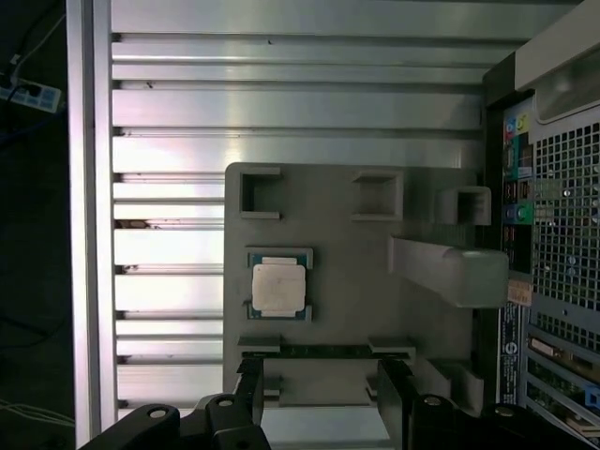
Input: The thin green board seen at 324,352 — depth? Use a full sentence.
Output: The camera's distance to the thin green board seen at 324,352 comes out to 0.309 m.
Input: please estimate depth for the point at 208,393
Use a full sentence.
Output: In camera coordinates, the point at 208,393 has a depth of 0.325 m.
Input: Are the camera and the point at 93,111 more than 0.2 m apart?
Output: Yes
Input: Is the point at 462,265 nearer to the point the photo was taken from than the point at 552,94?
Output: Yes
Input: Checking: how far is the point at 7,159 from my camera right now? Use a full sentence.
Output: From the viewpoint of this photo, the point at 7,159 is 1.084 m away.
